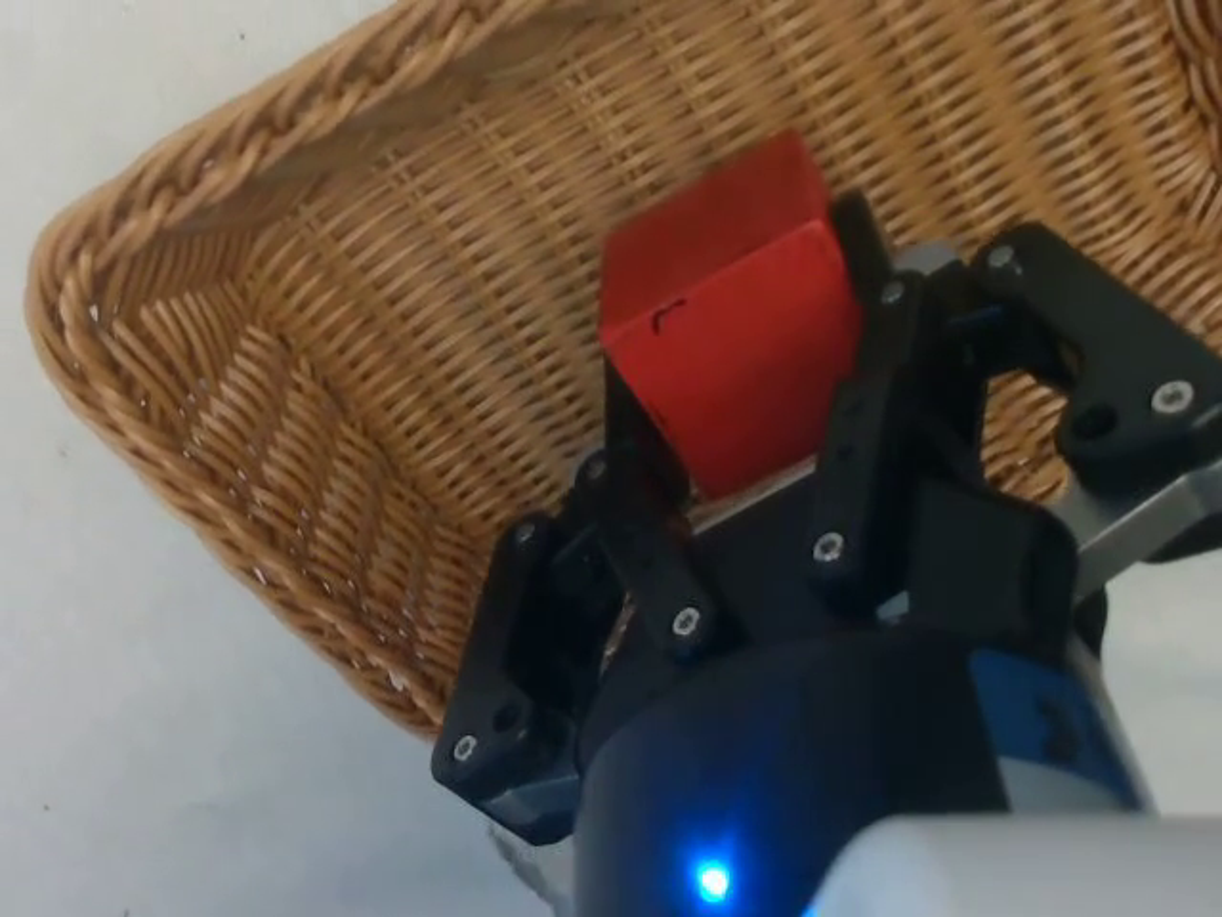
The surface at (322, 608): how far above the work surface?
Its height is 6.4 centimetres.

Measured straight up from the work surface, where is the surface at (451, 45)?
Its height is 6.0 centimetres.

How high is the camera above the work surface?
The camera is at 30.3 centimetres.

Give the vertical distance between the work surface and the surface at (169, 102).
It's 0.0 centimetres up.

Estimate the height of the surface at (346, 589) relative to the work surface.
Its height is 5.5 centimetres.

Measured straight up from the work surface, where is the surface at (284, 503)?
It's 5.0 centimetres up.

